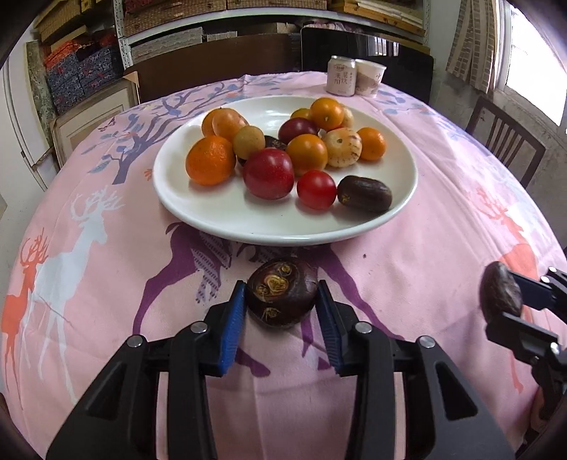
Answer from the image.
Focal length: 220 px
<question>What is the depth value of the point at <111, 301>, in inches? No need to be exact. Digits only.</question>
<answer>5</answer>
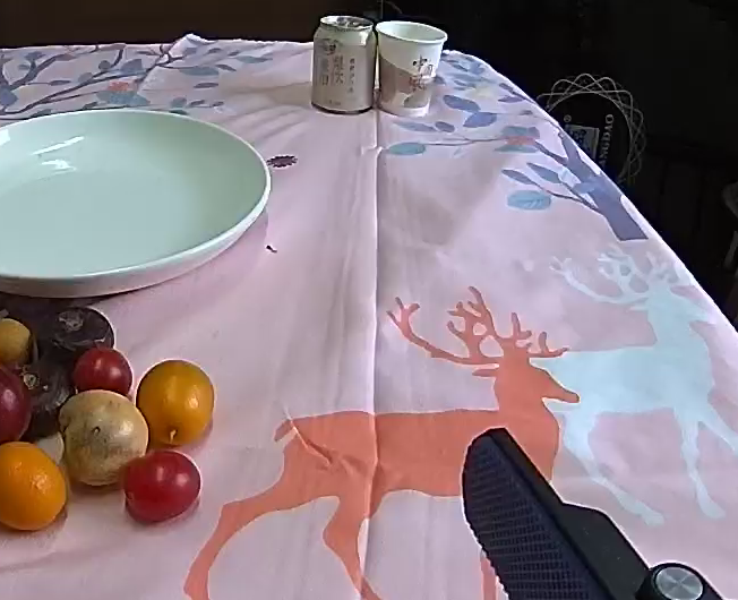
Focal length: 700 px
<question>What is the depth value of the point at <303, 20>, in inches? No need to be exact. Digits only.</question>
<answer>54</answer>
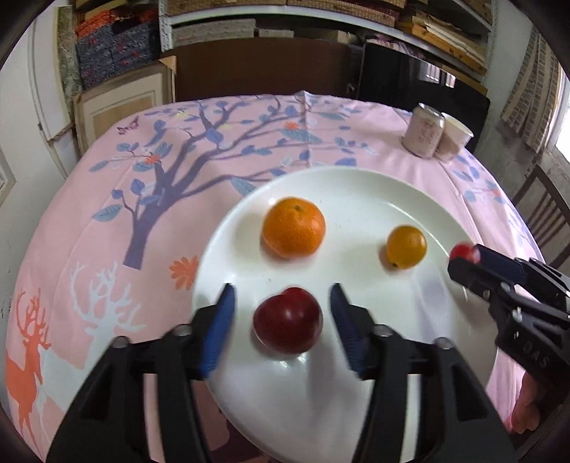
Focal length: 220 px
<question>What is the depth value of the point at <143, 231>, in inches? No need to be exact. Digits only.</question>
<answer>7</answer>
